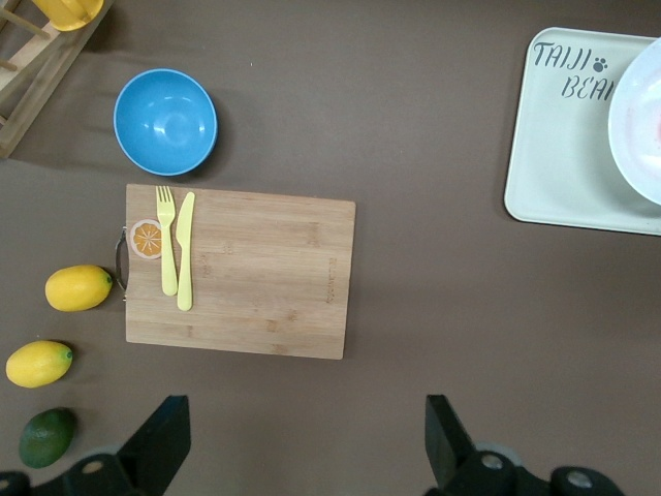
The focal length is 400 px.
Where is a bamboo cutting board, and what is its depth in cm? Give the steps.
Location: (244, 272)
Edge pixels: (128, 262), (350, 280)
Span in the image = √((350 − 128)² + (280 − 262)²) = 223 px
Physical span ≈ 32.4 cm
Distance = focal length × physical span / span in the image = 400 × 32.4 / 223 = 58.1 cm
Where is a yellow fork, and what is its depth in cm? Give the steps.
Location: (166, 241)
Edge pixels: (164, 187), (171, 296)
Span in the image = √((171 − 164)² + (296 − 187)²) = 109 px
Physical span ≈ 15.8 cm
Distance = focal length × physical span / span in the image = 400 × 15.8 / 109 = 58.0 cm
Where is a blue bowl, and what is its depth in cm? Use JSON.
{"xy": [166, 121], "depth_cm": 55.4}
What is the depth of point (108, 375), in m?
0.618
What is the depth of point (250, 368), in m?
0.615
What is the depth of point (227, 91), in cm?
56.2
